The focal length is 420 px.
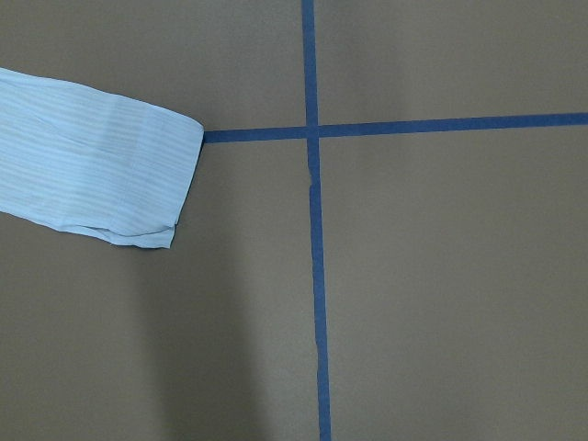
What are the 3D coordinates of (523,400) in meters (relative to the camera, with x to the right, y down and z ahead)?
(0.198, 0.157, 0.368)

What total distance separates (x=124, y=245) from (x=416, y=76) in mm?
284

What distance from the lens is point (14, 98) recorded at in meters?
0.353

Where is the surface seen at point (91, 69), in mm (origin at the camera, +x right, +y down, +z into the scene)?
(-169, -125, 353)

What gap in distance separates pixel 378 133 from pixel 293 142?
2.82 inches

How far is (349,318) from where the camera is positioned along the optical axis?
364 mm

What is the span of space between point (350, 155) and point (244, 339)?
18.1 centimetres

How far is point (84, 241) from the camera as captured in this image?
14.28 inches

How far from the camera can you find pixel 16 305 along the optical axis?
1.197 feet

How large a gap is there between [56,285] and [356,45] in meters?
0.325

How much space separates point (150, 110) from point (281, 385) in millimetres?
258

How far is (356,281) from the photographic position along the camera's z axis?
36.3 cm

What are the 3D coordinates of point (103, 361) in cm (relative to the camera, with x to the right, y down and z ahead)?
(-16.6, 12.3, 36.7)

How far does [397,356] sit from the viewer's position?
0.366 metres

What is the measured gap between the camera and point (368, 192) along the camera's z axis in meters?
0.358

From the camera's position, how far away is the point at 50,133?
355 millimetres

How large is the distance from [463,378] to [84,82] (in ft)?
1.338

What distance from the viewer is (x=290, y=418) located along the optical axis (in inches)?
14.54
